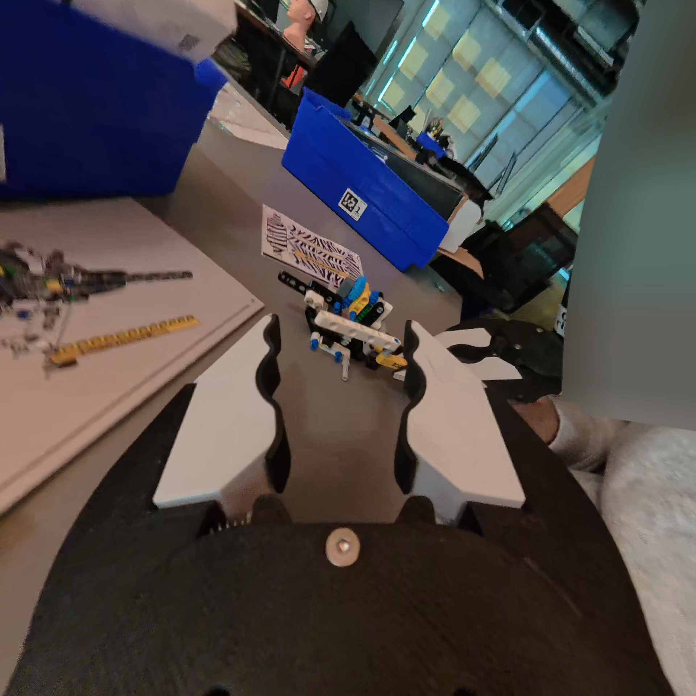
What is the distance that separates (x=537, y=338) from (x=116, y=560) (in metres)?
0.31

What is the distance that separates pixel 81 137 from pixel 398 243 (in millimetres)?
386

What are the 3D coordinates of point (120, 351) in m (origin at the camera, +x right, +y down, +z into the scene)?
(-0.117, 0.002, 0.151)

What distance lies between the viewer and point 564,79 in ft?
15.00

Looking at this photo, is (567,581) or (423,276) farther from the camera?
(423,276)

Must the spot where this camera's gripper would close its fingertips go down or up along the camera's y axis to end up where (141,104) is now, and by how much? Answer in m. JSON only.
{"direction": "up", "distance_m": 0.132}

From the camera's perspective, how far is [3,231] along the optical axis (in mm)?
152

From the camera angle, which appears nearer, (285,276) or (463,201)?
(285,276)

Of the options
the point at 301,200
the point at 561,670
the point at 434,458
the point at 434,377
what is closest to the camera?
the point at 561,670

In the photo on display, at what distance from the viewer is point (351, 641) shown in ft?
0.13

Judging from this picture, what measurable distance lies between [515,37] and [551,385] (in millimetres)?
7509

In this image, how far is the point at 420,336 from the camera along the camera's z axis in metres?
0.12

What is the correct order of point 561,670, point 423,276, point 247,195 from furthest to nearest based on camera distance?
point 423,276
point 247,195
point 561,670

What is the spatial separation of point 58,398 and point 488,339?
0.29 meters

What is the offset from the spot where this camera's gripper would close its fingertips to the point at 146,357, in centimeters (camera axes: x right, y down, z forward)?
(-10.8, 2.0, 0.3)

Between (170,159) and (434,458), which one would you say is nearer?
(434,458)

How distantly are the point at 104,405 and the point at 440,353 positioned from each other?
0.487 feet

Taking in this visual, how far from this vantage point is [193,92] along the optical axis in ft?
0.63

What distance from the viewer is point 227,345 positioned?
19.6 centimetres

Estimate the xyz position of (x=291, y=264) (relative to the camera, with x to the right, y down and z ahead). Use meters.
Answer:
(-0.059, -0.088, 0.306)

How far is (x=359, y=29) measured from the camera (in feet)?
14.61

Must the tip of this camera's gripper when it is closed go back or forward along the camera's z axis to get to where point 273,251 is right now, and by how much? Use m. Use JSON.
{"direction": "forward", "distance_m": 0.148}

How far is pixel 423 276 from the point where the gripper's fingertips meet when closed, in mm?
453

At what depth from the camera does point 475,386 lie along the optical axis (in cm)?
9.2

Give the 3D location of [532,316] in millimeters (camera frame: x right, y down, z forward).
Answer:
(2401, -408, 3803)

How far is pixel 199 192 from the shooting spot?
0.29m

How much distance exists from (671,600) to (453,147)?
284.9cm
